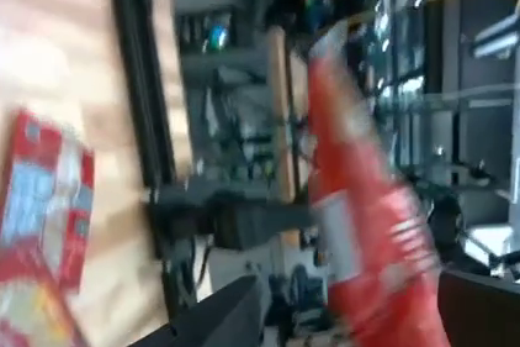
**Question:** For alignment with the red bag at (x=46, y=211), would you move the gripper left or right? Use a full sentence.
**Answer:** The side of the gripper that the red bag at (x=46, y=211) is on is the left.

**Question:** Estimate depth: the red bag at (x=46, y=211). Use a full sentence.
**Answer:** In this image, the depth of the red bag at (x=46, y=211) is roughly 16in.

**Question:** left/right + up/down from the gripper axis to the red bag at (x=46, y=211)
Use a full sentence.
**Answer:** To line the gripper up with the red bag at (x=46, y=211) in its own frame, it should move 11in to the left and 3in down.

